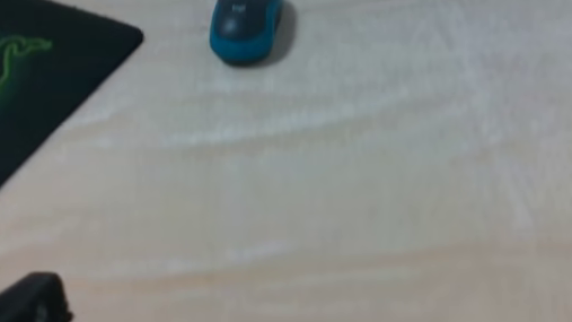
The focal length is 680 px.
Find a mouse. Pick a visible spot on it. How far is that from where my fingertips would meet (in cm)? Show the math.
Where the fingertips would meet: pixel (328, 321), depth ≈ 12.0 cm
Mouse: pixel (245, 23), depth ≈ 55.0 cm
Forward = object depth - fingertip depth = 55.0 - 12.0 = 43.0 cm
Right of the fingertips ≈ -5.0 cm
Down from the fingertips ≈ -13.1 cm
Total distance = √(forward² + right² + down²) = √(43.0² + (-5.0)² + (-13.1)²) = 45.2 cm
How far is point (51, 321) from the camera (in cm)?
11.1
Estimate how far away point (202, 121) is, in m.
0.531
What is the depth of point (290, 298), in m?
0.422
